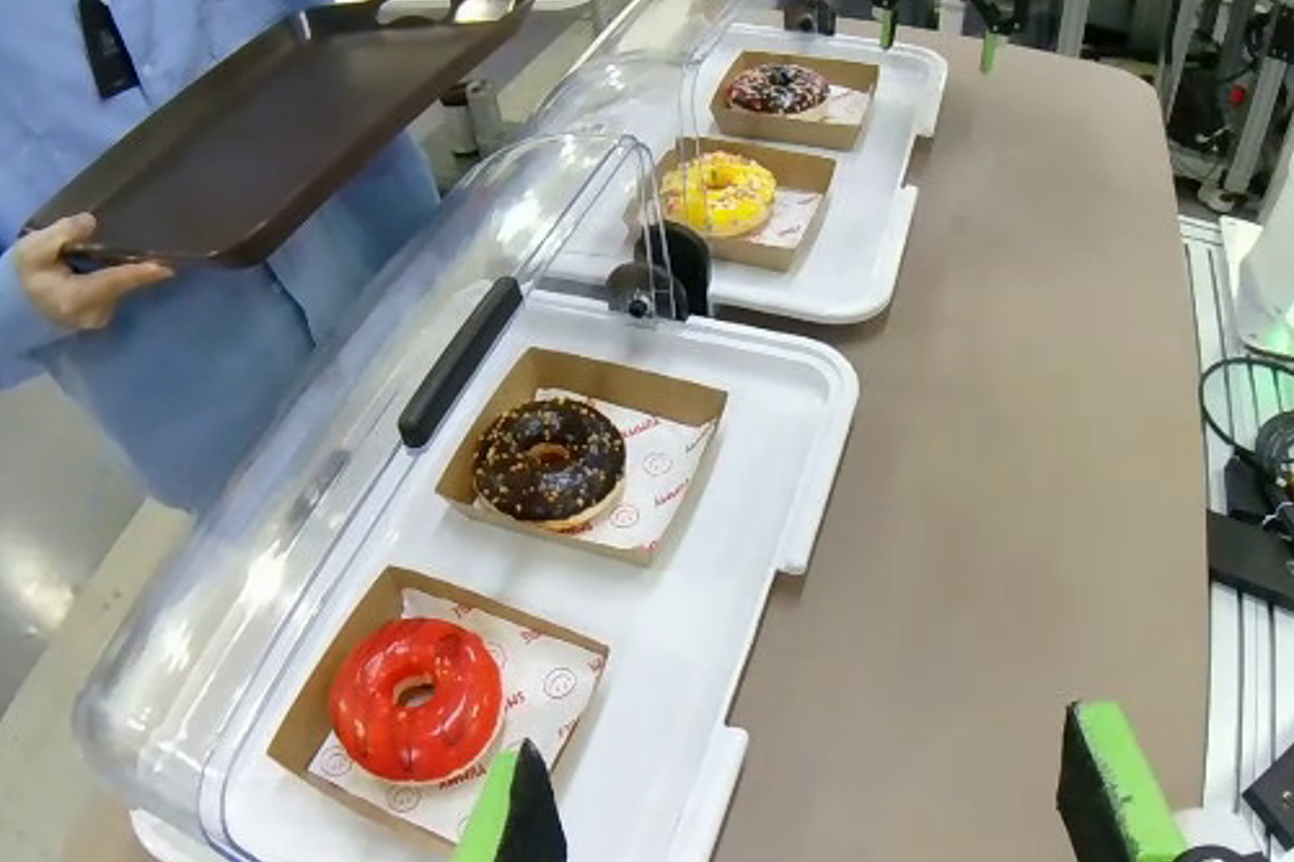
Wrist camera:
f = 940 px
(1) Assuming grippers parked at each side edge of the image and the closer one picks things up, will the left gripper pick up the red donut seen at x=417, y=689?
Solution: yes
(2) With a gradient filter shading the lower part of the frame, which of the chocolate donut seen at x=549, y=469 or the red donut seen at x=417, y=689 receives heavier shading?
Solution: the red donut
